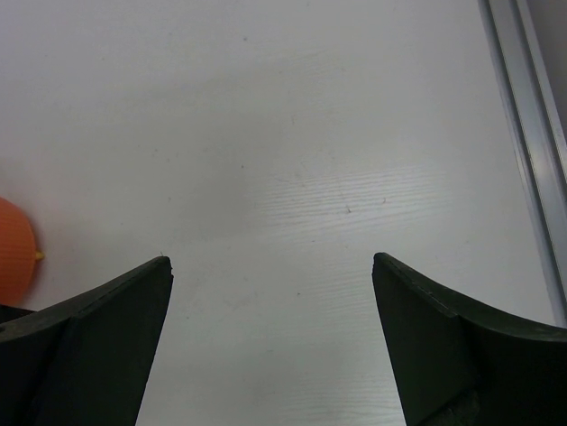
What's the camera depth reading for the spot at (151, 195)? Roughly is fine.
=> 39 centimeters.
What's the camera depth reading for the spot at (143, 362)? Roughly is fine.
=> 12 centimeters.
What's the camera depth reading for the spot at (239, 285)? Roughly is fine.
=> 37 centimeters.
